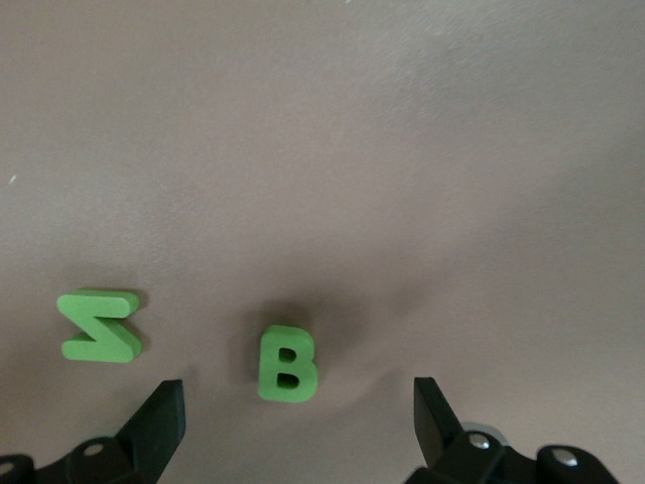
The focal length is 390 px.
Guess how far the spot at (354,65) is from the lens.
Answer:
about 14.7 centimeters
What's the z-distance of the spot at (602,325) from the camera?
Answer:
about 16.1 centimeters
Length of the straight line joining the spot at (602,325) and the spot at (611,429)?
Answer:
about 4.9 centimeters
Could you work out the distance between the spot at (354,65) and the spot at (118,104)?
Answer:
about 9.5 centimeters
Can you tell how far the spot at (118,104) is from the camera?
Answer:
about 15.5 centimeters
